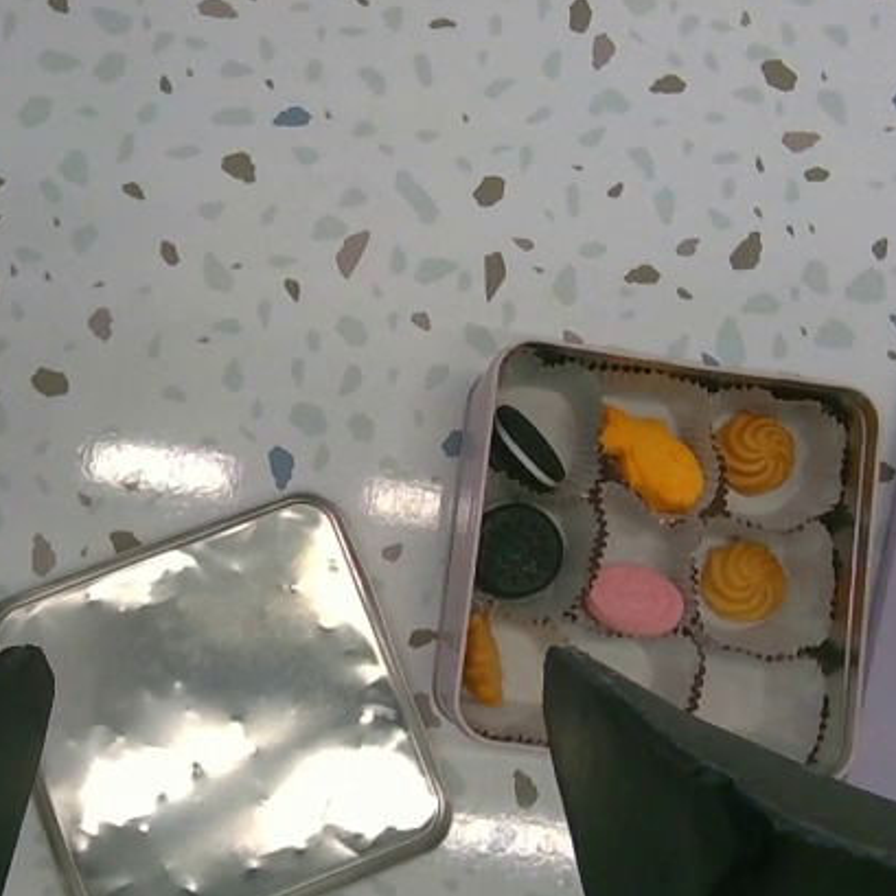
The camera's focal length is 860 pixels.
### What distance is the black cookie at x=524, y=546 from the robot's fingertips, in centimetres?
28.0

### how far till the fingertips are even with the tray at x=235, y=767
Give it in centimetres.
10.6

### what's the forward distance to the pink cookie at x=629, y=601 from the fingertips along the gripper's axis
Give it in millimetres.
154

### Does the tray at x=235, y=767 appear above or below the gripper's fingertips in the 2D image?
below

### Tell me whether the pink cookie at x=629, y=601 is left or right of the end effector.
right

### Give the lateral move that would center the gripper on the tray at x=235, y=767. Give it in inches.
left: 1.6

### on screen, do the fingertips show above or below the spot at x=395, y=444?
below

